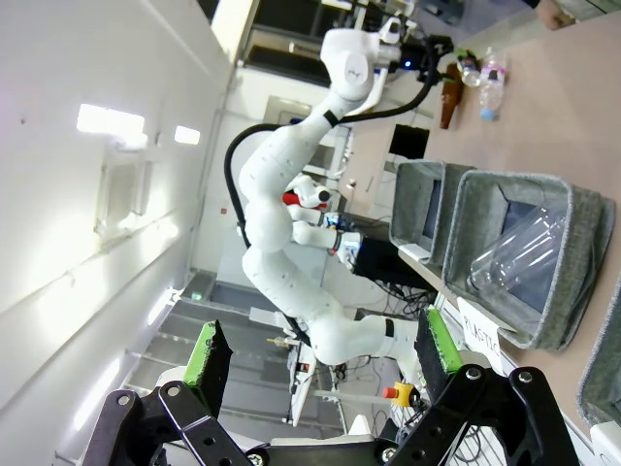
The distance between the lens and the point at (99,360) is 268 centimeters.
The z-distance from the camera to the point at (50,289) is 186 centimeters.
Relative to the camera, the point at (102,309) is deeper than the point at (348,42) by 196 centimeters.
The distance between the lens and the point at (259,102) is 532 centimeters.
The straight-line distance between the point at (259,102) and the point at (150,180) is 275 centimeters.
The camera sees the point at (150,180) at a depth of 320 centimeters.
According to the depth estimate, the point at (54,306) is 192 centimeters from the camera.
